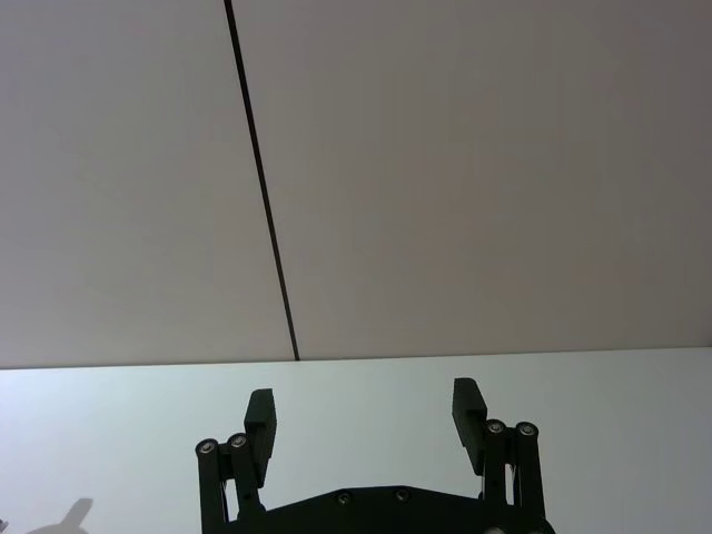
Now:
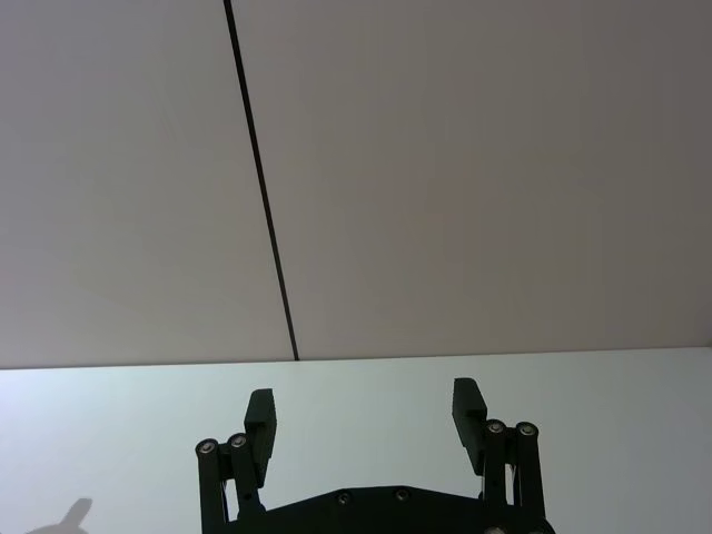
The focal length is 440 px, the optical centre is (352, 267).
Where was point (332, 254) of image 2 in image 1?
[332, 252]
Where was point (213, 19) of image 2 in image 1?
[212, 16]
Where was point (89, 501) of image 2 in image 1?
[90, 501]
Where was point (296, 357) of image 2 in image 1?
[297, 357]
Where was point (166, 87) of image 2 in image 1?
[165, 85]
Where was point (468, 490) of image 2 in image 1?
[469, 490]
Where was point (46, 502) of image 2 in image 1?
[46, 502]
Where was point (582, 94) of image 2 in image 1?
[584, 90]
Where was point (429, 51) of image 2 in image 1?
[431, 48]
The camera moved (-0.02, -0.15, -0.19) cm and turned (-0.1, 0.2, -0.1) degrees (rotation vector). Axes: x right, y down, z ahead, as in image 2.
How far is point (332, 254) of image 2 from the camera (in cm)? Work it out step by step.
In image 1: (332, 252)
Lens distortion: small
Without the rotation = (332, 252) rotated by (0.1, -0.2, 0.1) degrees = (330, 251)
Parallax in y = 251 - 254 = -3 px, too small to triangulate
Estimated depth ≈ 35.7 cm
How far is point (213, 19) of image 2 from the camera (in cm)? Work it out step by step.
In image 1: (212, 16)
Lens distortion: small
Without the rotation = (212, 16) rotated by (0.1, -0.2, 0.1) degrees = (211, 14)
Parallax in y = 14 - 19 = -5 px, too small to triangulate
Estimated depth ≈ 25.1 cm
